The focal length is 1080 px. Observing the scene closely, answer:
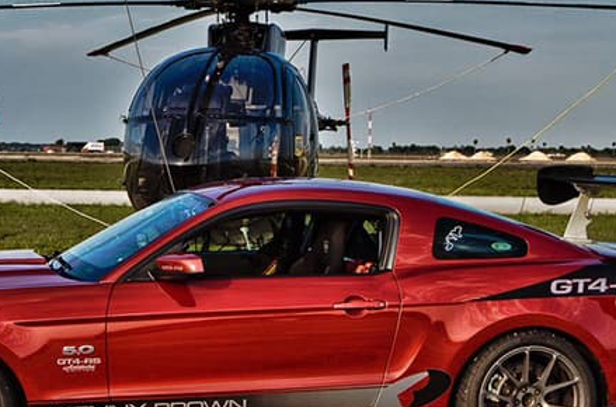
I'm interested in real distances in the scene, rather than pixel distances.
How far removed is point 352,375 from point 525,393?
35.2 inches

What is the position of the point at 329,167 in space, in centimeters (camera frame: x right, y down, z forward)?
(129, -222, 6737)

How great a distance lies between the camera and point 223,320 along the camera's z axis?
16.8 ft

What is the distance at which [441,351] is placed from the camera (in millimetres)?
5373

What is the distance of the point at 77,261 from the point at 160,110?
585cm

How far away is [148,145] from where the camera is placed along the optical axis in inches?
447

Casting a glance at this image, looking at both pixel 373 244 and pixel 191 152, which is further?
pixel 191 152

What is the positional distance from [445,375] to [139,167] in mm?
6637

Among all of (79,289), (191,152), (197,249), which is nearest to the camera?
(79,289)

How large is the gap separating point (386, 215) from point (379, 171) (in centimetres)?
5442

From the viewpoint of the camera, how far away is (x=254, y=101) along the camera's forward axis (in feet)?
37.5

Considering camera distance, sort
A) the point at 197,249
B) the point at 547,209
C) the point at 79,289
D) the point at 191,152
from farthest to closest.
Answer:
the point at 547,209, the point at 191,152, the point at 197,249, the point at 79,289

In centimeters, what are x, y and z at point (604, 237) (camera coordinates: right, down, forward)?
(484, 56, 1814)

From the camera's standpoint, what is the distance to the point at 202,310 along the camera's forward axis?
5.11 meters

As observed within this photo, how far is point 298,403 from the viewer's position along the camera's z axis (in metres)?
5.20

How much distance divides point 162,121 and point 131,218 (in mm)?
5200

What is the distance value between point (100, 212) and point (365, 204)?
18767 mm

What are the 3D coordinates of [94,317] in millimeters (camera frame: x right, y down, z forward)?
(-990, 531, 5005)

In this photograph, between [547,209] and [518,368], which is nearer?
[518,368]

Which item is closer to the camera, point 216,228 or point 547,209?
point 216,228

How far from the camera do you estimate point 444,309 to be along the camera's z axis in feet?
17.7

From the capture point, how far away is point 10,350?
193 inches

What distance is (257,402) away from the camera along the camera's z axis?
5149mm
